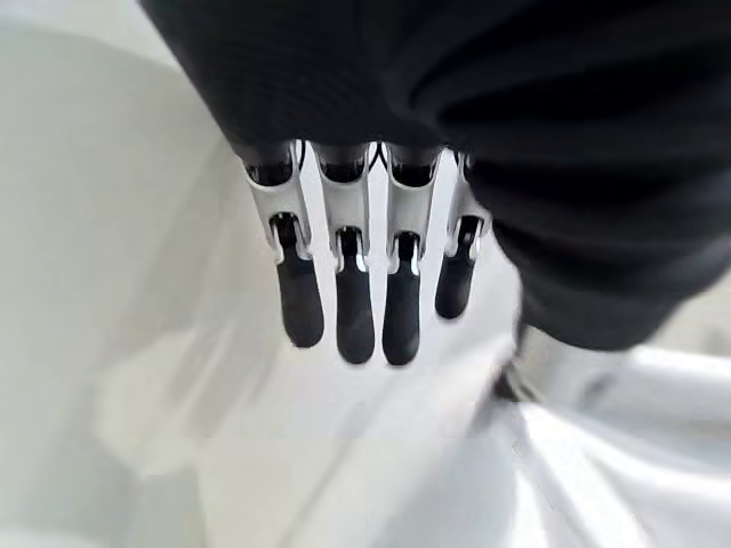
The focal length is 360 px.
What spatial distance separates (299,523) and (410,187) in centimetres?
21.8

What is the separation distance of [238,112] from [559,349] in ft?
0.45

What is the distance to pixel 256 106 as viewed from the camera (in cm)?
7.3

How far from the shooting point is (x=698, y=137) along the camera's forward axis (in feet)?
0.16

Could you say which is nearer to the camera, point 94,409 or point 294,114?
point 294,114

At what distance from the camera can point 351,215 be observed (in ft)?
0.43

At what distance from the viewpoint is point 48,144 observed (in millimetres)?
204

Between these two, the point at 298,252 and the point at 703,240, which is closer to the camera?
the point at 703,240

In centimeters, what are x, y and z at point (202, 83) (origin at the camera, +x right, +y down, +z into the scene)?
(-3.3, -4.1, 7.0)

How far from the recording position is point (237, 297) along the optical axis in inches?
9.33

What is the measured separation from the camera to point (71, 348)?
0.20m

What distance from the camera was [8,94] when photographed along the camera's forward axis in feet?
0.65

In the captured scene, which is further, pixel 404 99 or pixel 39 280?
pixel 39 280

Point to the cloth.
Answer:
(617, 458)

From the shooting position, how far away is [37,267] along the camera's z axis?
0.20 metres

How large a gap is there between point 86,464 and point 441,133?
249mm

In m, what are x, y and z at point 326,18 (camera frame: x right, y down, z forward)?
(-0.007, -0.041, 0.053)
